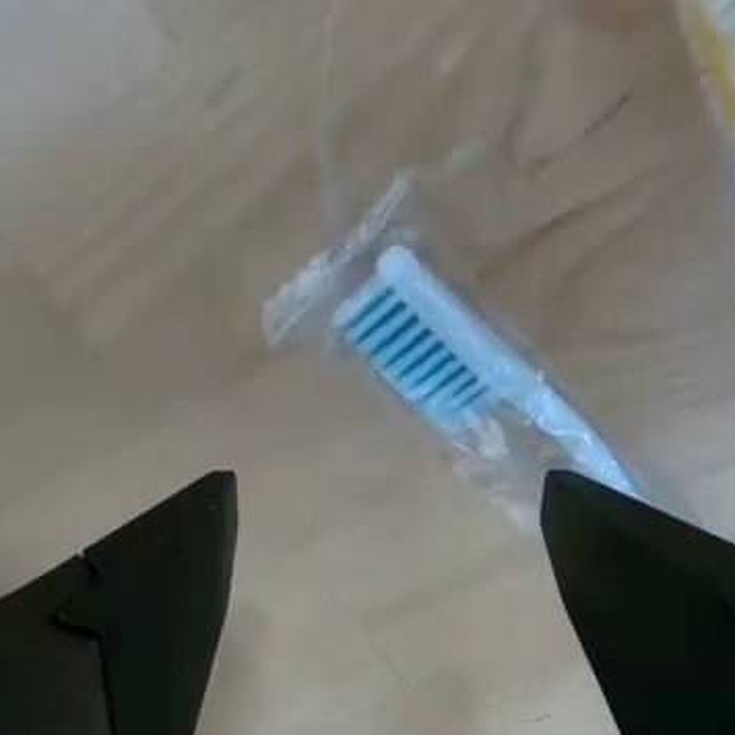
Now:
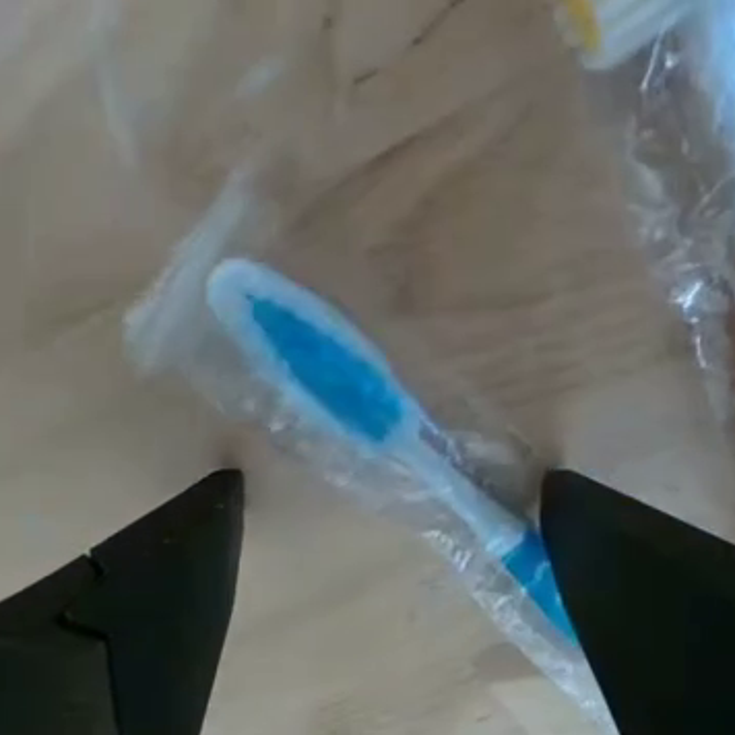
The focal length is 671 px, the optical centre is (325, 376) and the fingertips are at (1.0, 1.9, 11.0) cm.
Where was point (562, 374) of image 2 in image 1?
[685, 395]
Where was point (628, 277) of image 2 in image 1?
out of view
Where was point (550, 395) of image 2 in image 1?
[671, 411]
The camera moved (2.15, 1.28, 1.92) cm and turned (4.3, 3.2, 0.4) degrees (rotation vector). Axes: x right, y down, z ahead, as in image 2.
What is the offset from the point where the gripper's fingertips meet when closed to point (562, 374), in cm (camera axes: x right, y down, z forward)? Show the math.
Same point in image 1: (685, 395)
Lens distortion: small
Corrected for the turn = (685, 395) rotated by (-4.3, -3.2, -0.4) degrees = (640, 442)
Disparity in x = 640 - 562 = 78 px
Pixels from centre = 640 - 325 = 315 px
Depth = (focal length × move right - pixels from centre × move ahead) / disparity = (671 × 2.15 - 315 × 1.92) / 78 = (1442.65 - 604.8) / 78 = 837.85 / 78 = 10.7 cm
Right of the camera = (x - centre x) × depth / focal length = (562 - 325) × 10.7 / 671 = 3.8 cm
Down from the camera = (y - centre y) × depth / focal length = (374 - 376) × 10.7 / 671 = 0.0 cm
Offset = (right, down, depth) - fingertips = (3.8, 0.0, 10.7) - (1.0, 1.9, 11.0) = (2.8, -1.9, -0.3) cm
Is that point where the fingertips would close? no
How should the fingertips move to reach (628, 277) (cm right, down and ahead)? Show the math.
Same point in image 1: out of view, so can't triangulate
Depth ≈ 9.6 cm
Right of the camera = (x - centre x) × depth / focal length = (628 - 325) × 9.6 / 671 = 4.3 cm
Down from the camera = (y - centre y) × depth / focal length = (277 - 376) × 9.6 / 671 = -1.4 cm
Offset = (right, down, depth) - fingertips = (4.3, -1.4, 9.6) - (1.0, 1.9, 11.0) = (3.3, -3.3, -1.4) cm
Is that point where the fingertips would close? no
